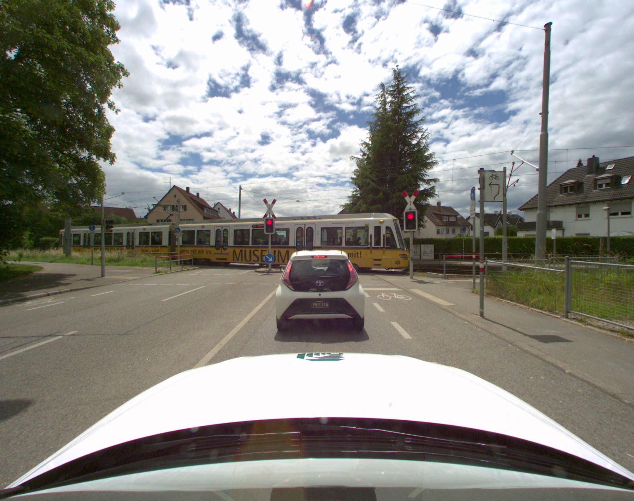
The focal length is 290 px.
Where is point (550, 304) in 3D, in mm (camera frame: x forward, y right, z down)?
(6089, 4949, 1121)

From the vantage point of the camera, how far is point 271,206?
1733 centimetres

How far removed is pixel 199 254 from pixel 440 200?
56549 mm

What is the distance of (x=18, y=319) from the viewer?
633 cm

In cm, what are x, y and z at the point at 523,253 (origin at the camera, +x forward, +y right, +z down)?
(2052, 1482, 19)

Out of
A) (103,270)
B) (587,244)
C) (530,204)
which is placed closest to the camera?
(103,270)

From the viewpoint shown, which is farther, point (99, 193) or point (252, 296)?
point (99, 193)

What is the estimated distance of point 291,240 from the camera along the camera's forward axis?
2075 cm

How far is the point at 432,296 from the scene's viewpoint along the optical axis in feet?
28.1

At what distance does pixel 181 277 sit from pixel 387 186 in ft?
67.9

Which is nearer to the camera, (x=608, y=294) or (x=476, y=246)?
(x=608, y=294)

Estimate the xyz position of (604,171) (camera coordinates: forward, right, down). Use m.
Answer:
(31.84, 32.13, -8.76)

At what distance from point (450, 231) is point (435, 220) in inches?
169

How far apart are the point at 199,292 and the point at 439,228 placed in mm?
55988

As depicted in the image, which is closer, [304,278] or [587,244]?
[304,278]

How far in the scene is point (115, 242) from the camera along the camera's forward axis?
2814cm

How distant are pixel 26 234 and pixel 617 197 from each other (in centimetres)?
4815

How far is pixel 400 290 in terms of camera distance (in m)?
10.1

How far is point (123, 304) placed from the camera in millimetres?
7818

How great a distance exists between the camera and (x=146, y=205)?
69821 millimetres

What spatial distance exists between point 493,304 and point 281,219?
15.5 meters

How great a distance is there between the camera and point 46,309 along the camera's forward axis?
7.52 metres

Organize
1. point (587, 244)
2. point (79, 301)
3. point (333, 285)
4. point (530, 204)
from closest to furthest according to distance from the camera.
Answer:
point (333, 285) < point (79, 301) < point (587, 244) < point (530, 204)
